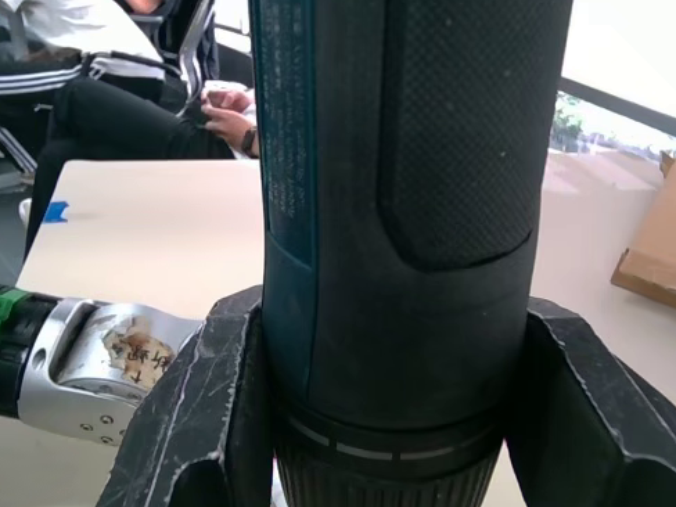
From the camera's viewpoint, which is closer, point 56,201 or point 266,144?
point 266,144

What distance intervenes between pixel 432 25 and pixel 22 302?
24.0 cm

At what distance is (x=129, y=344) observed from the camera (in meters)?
0.24

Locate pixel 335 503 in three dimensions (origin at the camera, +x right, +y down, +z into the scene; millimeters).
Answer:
(0, 36, 78)

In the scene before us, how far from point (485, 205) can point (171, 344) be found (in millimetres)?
217

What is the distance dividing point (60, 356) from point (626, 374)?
227 millimetres

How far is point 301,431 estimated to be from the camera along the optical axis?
0.246ft

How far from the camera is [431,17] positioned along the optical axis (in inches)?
2.03

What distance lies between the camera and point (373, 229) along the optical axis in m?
0.06

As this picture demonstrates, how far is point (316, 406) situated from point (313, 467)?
0.01 meters

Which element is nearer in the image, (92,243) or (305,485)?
(305,485)

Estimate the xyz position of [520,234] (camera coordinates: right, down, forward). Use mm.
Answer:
(22, -2, 65)

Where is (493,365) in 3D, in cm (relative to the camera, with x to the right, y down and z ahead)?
(2.0, 1.4, 7.1)

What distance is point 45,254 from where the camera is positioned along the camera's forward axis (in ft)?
1.46

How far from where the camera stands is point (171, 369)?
68 mm

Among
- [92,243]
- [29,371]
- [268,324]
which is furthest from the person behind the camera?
[92,243]

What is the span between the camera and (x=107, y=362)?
235mm

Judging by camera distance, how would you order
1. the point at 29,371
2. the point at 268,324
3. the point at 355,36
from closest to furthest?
1. the point at 355,36
2. the point at 268,324
3. the point at 29,371

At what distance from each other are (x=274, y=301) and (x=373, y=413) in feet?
0.06

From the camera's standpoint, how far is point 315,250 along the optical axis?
62mm

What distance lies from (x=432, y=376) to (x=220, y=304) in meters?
0.03

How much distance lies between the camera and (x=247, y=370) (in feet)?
0.22
